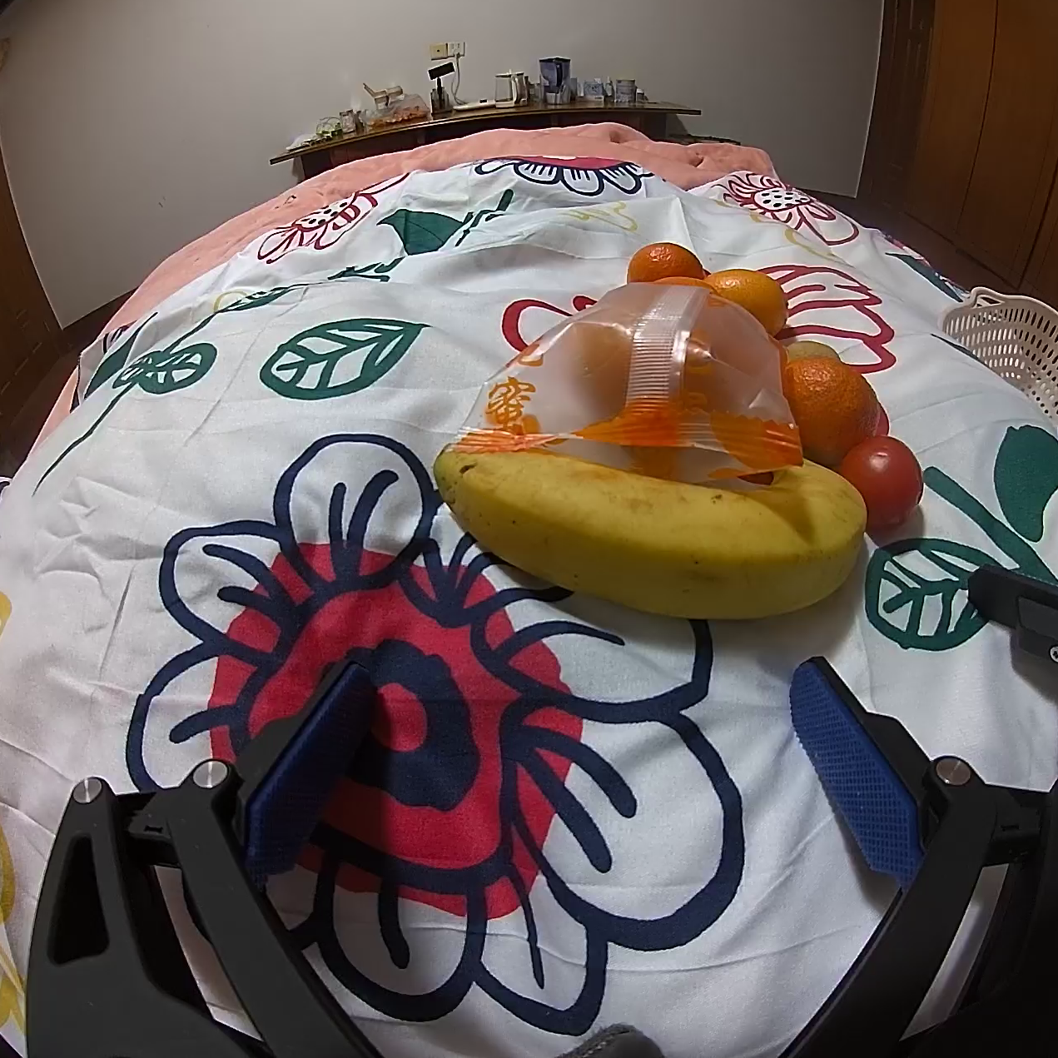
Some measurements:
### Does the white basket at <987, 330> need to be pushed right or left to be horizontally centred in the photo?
left

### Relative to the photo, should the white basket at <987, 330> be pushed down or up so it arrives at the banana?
down

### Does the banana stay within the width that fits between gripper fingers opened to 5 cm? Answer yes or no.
yes

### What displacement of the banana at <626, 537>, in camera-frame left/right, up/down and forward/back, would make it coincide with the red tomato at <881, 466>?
8.4 cm right; 2.0 cm up; 3.7 cm forward

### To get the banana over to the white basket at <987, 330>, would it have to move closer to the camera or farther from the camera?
farther

